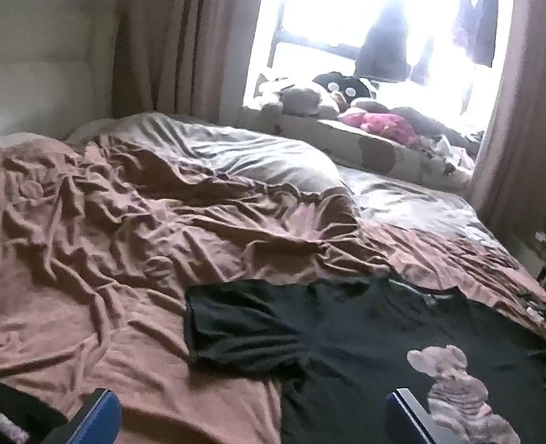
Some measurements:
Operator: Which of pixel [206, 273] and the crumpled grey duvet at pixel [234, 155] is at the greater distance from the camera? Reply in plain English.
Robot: Between the crumpled grey duvet at pixel [234, 155] and pixel [206, 273], the one that lies farther from the camera is the crumpled grey duvet at pixel [234, 155].
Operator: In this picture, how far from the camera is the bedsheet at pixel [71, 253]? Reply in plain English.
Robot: Seen from the camera, the bedsheet at pixel [71, 253] lies at a depth of 19.6in.
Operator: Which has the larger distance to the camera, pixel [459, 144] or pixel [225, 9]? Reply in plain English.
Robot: Given pixel [459, 144] and pixel [225, 9], the farther one from the lens is pixel [459, 144].
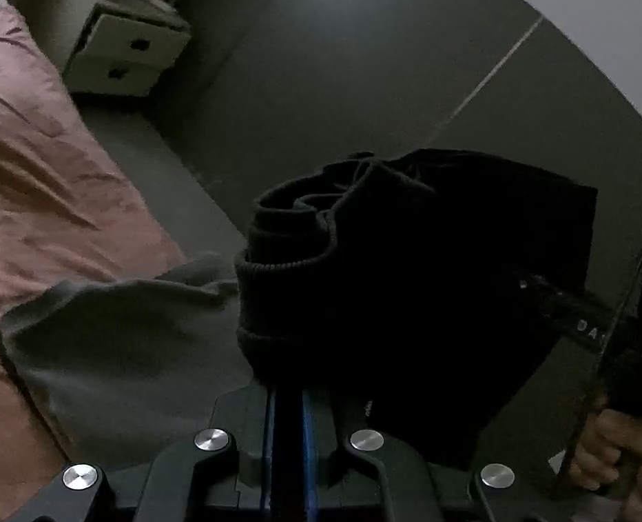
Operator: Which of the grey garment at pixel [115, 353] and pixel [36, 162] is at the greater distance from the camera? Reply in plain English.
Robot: Between pixel [36, 162] and the grey garment at pixel [115, 353], the one that lies farther from the camera is pixel [36, 162].
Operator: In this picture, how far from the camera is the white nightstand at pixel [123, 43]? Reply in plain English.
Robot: Seen from the camera, the white nightstand at pixel [123, 43] lies at a depth of 42.1in.
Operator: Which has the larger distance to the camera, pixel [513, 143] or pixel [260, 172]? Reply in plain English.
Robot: Given pixel [513, 143] and pixel [260, 172], the farther one from the lens is pixel [260, 172].
